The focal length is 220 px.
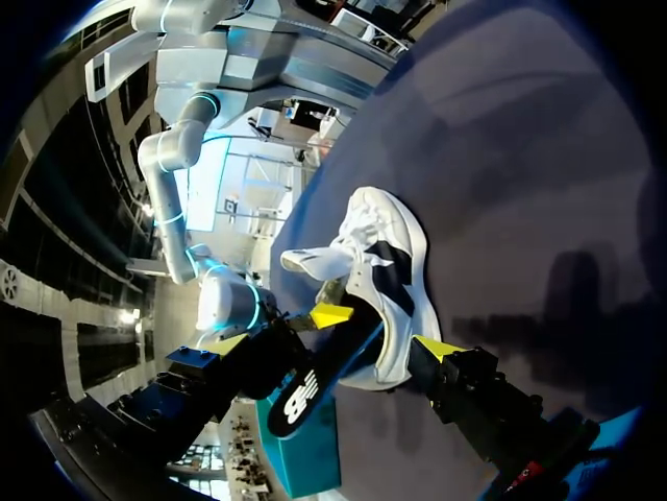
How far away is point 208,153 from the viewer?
1.81 m

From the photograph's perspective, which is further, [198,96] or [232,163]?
[232,163]

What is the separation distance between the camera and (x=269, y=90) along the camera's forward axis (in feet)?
1.98

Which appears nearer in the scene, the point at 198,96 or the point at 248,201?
the point at 198,96

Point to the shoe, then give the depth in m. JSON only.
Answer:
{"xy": [387, 272], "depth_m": 0.243}

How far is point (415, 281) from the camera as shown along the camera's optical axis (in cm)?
25.2

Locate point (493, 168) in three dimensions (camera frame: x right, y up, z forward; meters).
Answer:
(0.179, 0.097, 0.181)

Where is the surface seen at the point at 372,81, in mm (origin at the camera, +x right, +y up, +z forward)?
(150, 632, 608)

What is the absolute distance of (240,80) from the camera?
463mm

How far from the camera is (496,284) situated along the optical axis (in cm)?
17.7

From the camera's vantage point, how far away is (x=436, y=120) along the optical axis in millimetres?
253

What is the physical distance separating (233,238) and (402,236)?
495.7 centimetres

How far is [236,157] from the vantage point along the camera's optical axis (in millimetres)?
3087

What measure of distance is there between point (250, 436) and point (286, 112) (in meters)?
9.34

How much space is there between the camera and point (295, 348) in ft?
0.78

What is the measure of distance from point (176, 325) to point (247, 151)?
251.39 inches

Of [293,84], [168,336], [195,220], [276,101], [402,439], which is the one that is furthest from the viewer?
[168,336]

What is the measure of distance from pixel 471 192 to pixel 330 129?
2.25 meters
